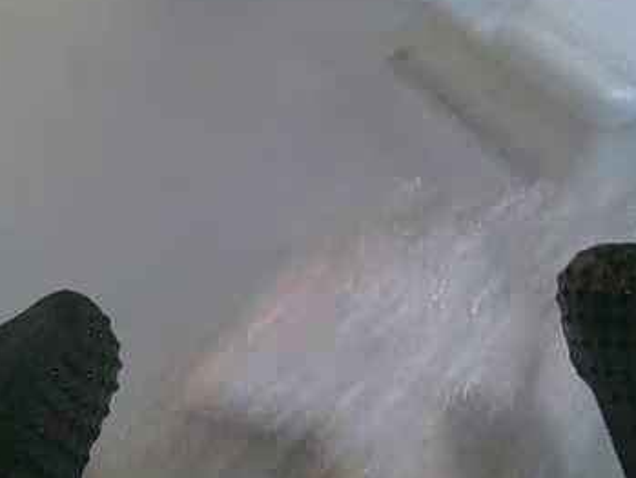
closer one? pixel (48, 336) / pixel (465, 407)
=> pixel (48, 336)
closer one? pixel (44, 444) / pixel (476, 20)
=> pixel (44, 444)
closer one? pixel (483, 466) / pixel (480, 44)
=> pixel (483, 466)
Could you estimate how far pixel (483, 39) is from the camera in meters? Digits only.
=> 0.262
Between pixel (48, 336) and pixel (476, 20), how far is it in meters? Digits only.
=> 0.226
